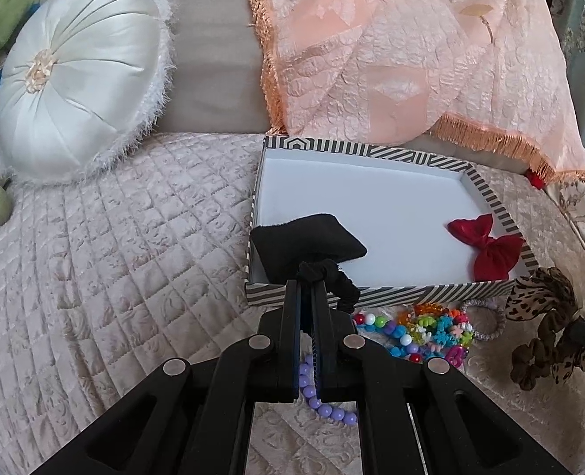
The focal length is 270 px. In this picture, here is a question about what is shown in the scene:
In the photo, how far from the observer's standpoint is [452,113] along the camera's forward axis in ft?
1.254

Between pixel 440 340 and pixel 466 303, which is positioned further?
pixel 466 303

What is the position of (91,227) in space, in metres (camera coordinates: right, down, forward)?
(-0.240, -0.009, 0.260)

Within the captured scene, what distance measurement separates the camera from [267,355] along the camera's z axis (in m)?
0.077

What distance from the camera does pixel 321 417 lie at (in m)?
0.161

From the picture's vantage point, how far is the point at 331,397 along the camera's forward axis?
6.8 cm

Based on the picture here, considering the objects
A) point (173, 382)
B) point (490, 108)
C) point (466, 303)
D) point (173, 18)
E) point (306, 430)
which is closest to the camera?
point (173, 382)

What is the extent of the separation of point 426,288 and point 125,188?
0.366m

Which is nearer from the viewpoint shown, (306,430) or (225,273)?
(306,430)

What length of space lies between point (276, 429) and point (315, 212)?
0.221 m

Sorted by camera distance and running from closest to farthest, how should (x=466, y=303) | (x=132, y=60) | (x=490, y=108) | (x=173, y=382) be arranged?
(x=173, y=382), (x=466, y=303), (x=132, y=60), (x=490, y=108)

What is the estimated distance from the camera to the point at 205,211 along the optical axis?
298 millimetres

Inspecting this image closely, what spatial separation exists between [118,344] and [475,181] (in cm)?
49.5

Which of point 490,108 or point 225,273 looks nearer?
point 225,273

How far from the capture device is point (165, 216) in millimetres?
287

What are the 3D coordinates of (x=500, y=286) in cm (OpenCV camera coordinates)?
(21.2, 5.4, 21.8)

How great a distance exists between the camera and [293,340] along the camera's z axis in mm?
84

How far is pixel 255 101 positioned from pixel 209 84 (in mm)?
90

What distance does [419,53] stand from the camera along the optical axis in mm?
333

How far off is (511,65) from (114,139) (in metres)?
0.691

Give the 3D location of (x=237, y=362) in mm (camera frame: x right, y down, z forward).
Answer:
(-16, 36, 72)

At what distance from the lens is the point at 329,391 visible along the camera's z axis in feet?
0.219

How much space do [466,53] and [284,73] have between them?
315 mm
